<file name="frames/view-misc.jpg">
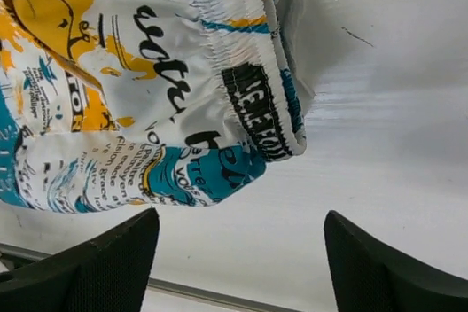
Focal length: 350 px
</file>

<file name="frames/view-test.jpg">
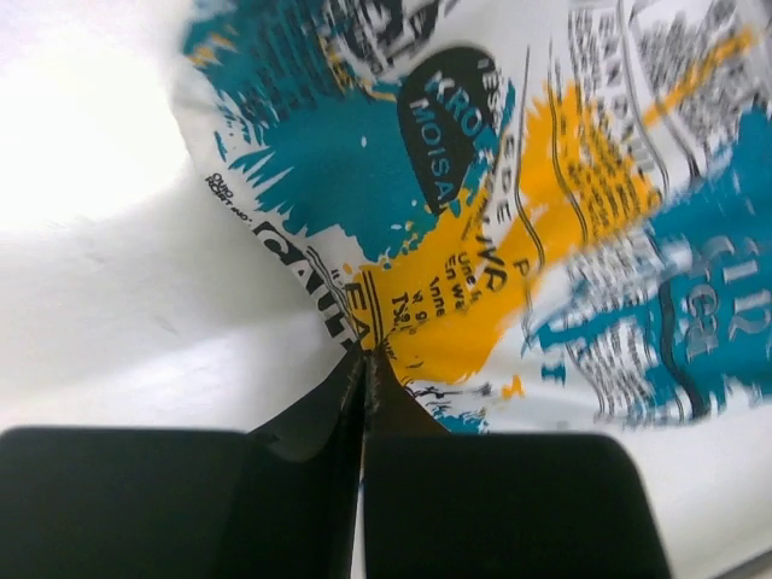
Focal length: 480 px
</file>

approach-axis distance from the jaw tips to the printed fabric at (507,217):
5 centimetres.
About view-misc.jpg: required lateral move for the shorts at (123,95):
Left.
